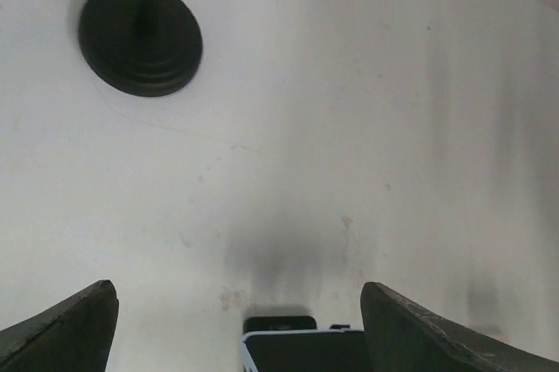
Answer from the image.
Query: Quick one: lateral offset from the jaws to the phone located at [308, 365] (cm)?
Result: Right: 4.8 centimetres
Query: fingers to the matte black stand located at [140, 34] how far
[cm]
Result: ~31.8 centimetres
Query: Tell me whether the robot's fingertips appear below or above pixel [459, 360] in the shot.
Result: Above
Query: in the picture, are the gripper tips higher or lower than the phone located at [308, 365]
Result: Higher
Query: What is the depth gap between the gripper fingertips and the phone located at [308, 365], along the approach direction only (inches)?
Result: ~1.5 inches
